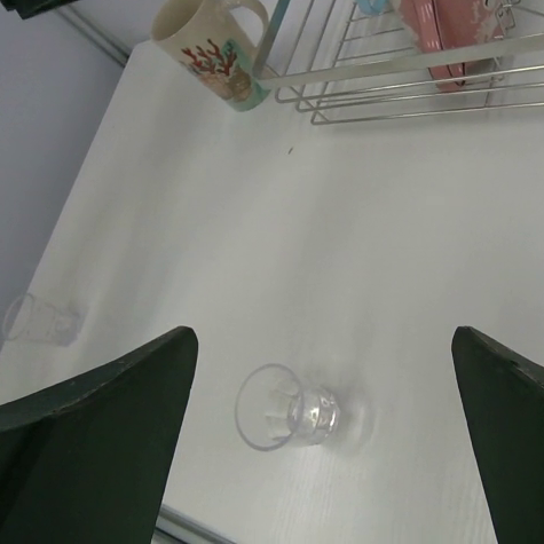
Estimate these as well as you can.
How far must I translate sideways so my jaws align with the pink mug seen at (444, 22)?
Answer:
9.7cm right
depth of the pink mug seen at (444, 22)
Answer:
37.1cm
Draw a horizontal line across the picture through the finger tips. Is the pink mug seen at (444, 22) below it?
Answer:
no
